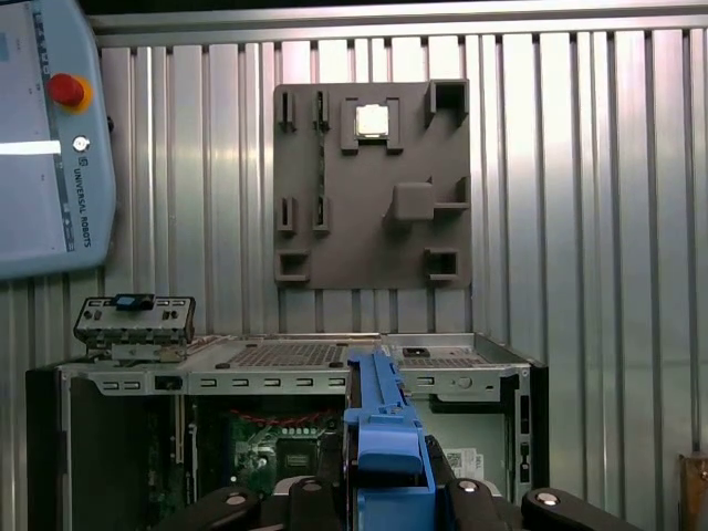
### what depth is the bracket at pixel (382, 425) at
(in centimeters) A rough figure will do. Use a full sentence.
The bracket at pixel (382, 425) sits 14cm from the camera.

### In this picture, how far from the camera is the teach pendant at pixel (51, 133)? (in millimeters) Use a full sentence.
The z-distance from the camera to the teach pendant at pixel (51, 133) is 437mm.

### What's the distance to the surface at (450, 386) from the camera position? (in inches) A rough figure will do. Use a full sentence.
Seen from the camera, the surface at (450, 386) lies at a depth of 12in.

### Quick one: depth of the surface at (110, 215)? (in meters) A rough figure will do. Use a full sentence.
Looking through the camera, the surface at (110, 215) is about 0.44m away.

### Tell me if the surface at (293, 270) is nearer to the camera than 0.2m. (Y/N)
N.

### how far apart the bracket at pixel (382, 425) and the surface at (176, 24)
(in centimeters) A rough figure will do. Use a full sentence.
The bracket at pixel (382, 425) and the surface at (176, 24) are 50cm apart.

